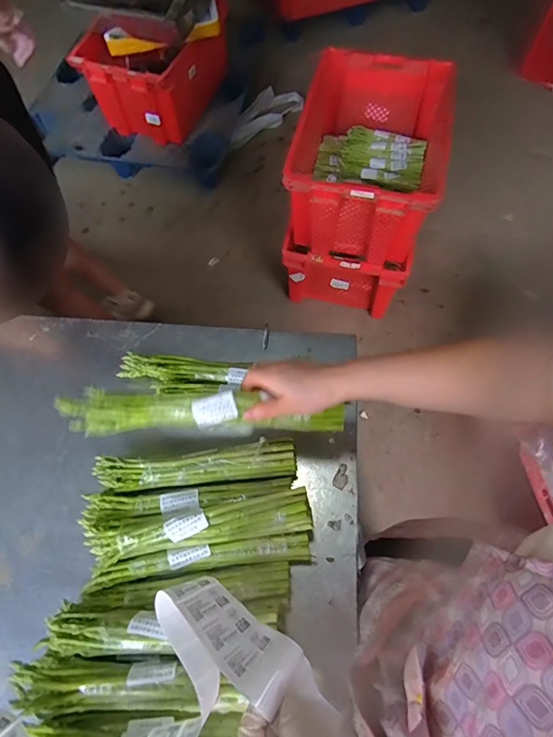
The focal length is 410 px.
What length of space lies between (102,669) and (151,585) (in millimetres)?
90

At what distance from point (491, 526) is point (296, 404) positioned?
100.0 cm

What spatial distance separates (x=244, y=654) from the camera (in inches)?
13.64

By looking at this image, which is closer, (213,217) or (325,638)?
(325,638)

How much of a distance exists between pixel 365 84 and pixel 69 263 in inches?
43.57

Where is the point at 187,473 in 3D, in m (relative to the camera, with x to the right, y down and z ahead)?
(-0.118, 0.138, 0.546)

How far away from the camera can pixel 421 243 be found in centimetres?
151.8

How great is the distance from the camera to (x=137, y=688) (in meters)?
0.420

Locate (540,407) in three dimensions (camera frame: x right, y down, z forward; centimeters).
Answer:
(23.4, 3.5, 36.8)

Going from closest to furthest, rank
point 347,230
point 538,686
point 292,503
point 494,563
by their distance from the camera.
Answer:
point 538,686, point 494,563, point 292,503, point 347,230

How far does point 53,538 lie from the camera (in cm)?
55.1

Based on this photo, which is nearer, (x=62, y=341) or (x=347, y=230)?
(x=62, y=341)

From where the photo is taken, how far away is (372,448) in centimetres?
131.6

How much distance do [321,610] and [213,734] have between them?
0.166m

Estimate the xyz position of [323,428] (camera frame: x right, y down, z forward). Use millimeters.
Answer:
(57, 72, 495)

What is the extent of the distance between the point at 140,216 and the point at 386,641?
171.7cm

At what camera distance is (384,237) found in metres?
1.175

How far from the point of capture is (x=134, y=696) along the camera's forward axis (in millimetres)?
419

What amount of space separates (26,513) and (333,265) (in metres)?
1.057

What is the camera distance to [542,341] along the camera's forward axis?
5.072ft

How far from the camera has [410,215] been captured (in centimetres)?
105.5

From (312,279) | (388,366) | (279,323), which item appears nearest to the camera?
(388,366)

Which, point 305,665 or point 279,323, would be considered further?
point 279,323
